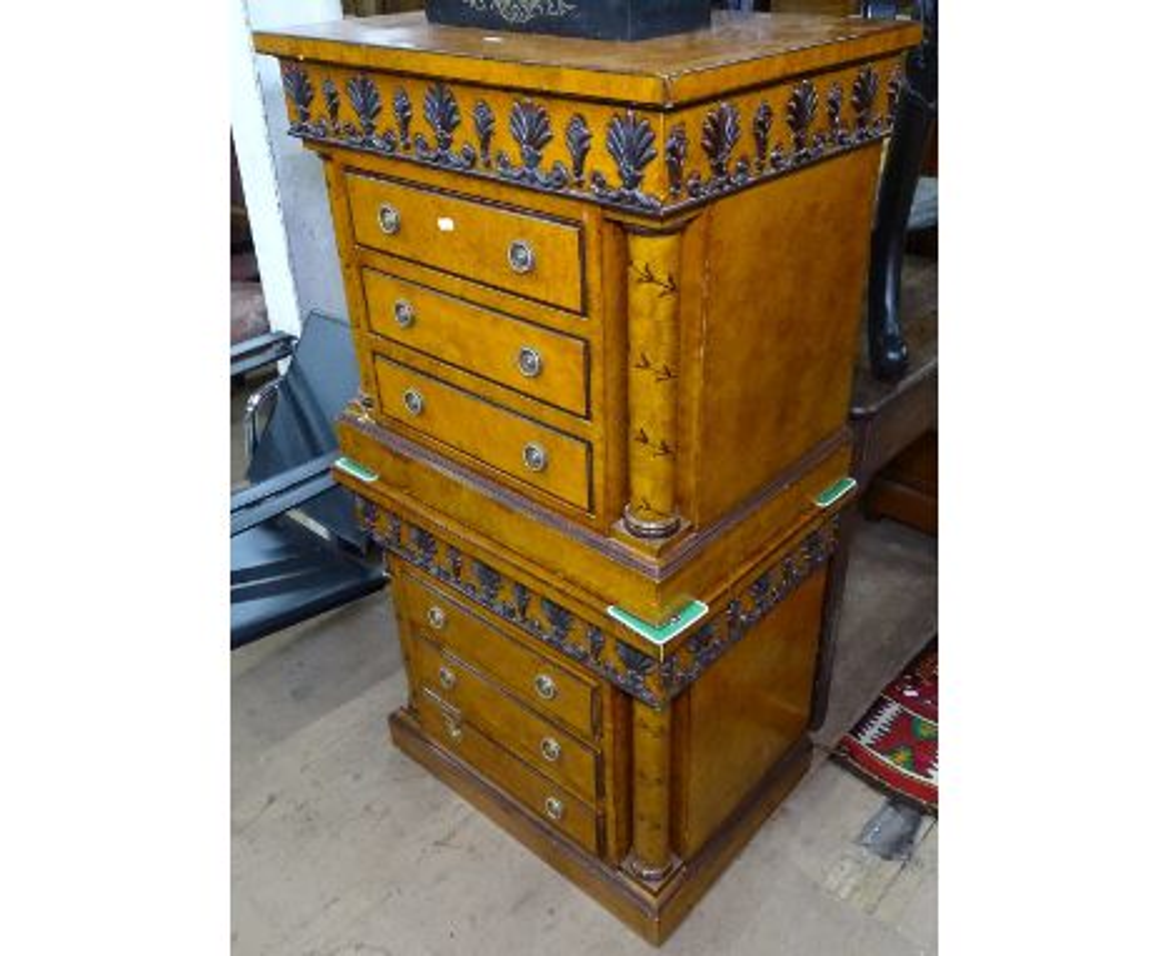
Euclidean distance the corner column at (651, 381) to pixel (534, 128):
1 ft.
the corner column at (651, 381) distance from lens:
6 ft.
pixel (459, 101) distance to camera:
5 ft.
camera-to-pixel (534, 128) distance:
5 ft.
